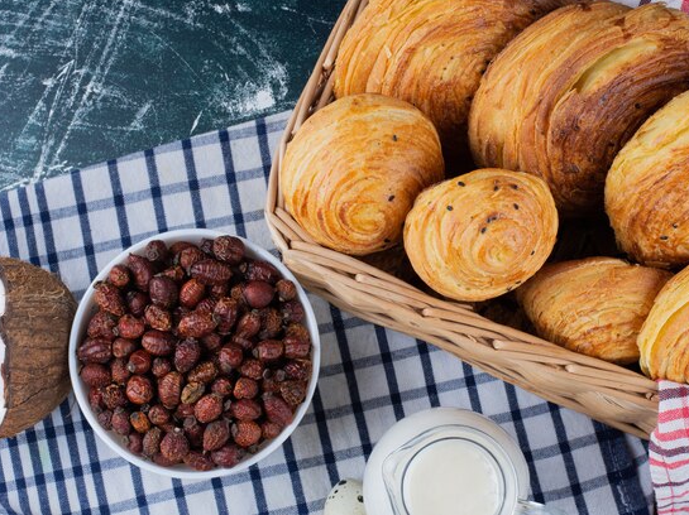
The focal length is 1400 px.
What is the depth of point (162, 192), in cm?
89.0
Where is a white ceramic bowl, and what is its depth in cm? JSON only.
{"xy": [116, 438], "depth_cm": 81.9}
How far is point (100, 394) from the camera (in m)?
0.807
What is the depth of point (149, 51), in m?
0.913
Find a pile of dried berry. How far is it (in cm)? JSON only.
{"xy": [196, 352], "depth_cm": 79.7}
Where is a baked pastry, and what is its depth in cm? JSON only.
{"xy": [585, 92], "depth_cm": 72.0}
